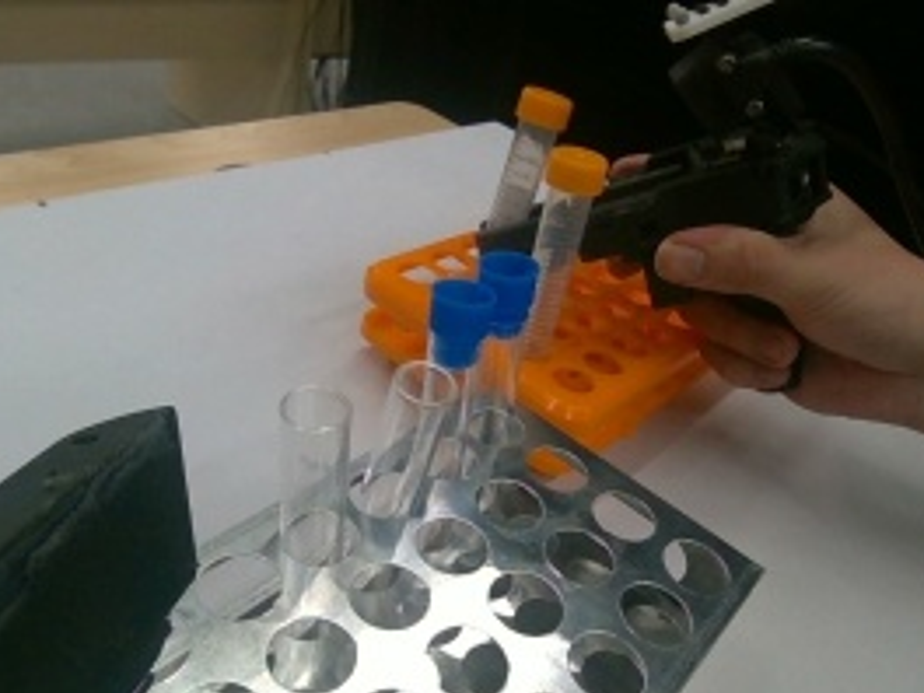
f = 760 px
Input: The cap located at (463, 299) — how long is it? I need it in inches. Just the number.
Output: 0.8
